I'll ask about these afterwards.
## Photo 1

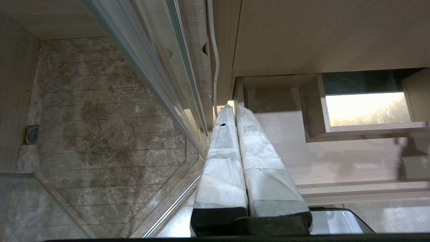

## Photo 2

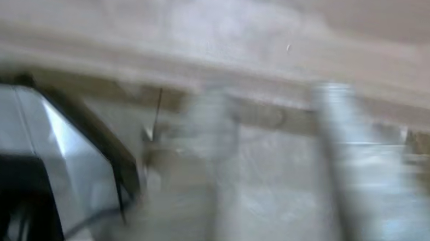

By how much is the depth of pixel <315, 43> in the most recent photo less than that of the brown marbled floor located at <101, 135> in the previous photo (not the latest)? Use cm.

51.6

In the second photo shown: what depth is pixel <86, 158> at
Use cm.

50.8

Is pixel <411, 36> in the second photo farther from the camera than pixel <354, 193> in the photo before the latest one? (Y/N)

N

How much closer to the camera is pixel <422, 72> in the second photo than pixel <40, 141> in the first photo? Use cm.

50.1

